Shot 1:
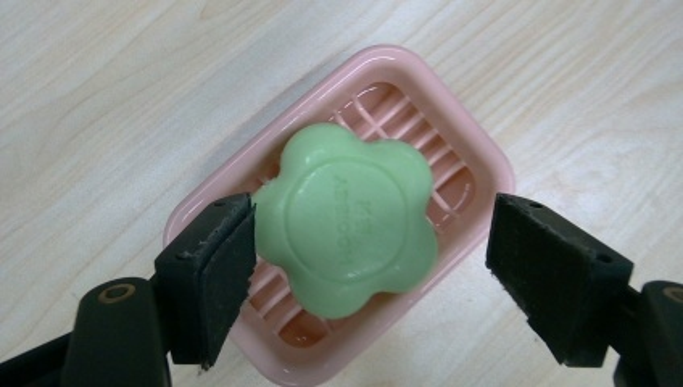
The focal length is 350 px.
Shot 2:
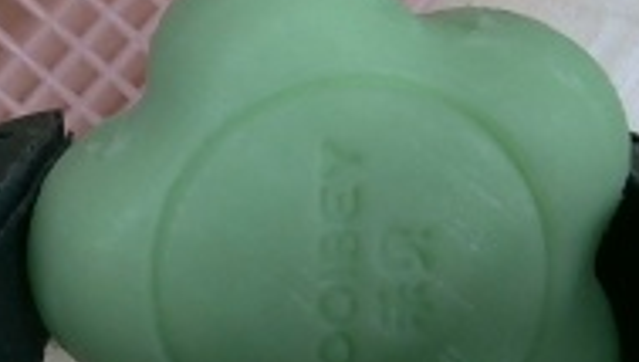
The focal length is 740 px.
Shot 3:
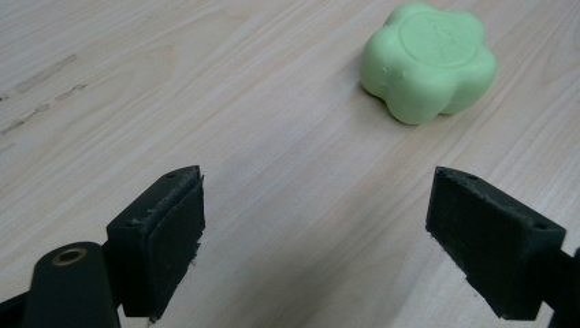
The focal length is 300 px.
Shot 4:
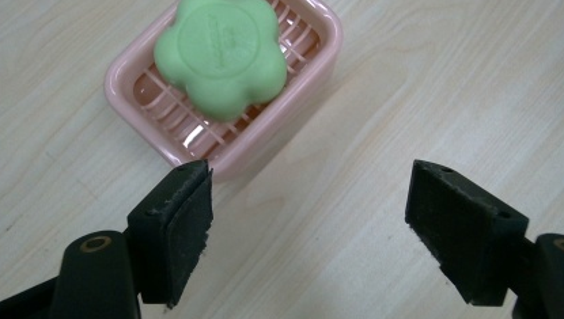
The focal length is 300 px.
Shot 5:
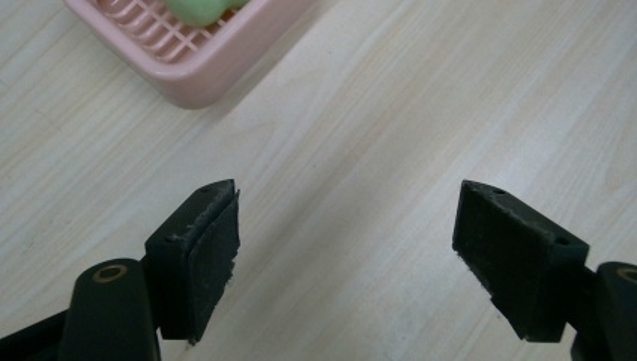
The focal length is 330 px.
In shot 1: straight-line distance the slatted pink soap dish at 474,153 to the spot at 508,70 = 5.9 centimeters
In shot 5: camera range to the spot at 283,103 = 18.0 centimeters
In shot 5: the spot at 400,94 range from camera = 18.4 centimeters
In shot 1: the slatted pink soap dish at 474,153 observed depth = 13.6 centimeters
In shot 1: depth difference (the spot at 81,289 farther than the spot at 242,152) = 2.6 centimeters
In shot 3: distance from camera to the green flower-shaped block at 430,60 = 13.9 centimeters
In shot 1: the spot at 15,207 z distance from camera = 15.4 centimeters
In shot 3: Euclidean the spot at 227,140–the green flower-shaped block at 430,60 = 10.9 centimeters
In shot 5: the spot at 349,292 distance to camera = 16.8 centimeters
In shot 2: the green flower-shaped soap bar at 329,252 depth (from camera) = 7.3 centimeters
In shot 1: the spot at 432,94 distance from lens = 13.4 centimeters
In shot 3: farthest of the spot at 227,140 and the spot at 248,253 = The spot at 227,140
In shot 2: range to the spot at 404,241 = 7.4 centimeters
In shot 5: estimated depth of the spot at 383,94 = 18.3 centimeters
